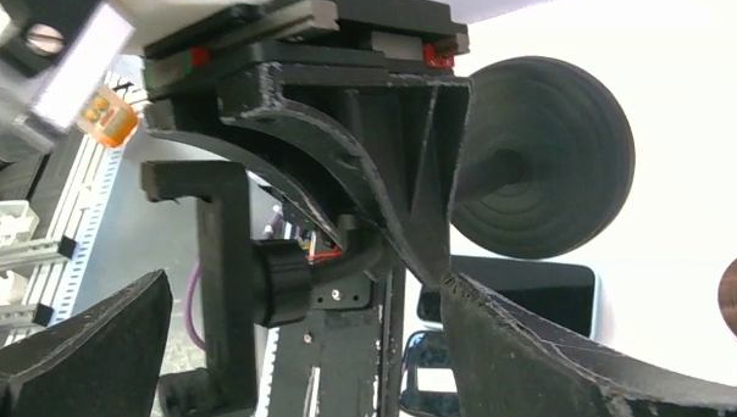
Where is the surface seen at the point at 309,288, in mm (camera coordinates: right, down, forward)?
(-18, 23, 153)

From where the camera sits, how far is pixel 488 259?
49.7cm

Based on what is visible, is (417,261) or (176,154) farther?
(176,154)

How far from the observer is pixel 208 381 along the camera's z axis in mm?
147

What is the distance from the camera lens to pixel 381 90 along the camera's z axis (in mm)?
171

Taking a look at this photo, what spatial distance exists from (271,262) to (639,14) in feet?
1.856

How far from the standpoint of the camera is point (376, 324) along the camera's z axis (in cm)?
51.6

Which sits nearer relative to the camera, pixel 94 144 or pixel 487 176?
pixel 487 176

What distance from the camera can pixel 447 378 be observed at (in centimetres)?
45.9

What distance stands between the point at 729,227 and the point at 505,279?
0.173 m

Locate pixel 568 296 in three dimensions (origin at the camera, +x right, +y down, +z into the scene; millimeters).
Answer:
(164, 74, 455)

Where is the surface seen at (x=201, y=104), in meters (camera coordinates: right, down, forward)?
(-0.052, -0.032, 0.160)

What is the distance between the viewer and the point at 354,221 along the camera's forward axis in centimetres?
20.4

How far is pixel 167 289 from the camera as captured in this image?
138 millimetres

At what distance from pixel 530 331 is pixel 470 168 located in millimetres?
193

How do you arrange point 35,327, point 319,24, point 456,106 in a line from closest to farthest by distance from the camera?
point 319,24 → point 456,106 → point 35,327

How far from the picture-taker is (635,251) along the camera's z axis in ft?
1.519

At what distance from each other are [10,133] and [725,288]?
47.3 centimetres

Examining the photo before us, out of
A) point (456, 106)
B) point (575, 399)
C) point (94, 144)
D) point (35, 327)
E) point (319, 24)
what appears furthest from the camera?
point (94, 144)

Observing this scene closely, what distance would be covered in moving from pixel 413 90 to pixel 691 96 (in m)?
0.430

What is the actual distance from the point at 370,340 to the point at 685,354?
0.252 m

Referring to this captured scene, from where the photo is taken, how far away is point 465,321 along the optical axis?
0.415ft

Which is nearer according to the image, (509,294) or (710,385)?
(710,385)
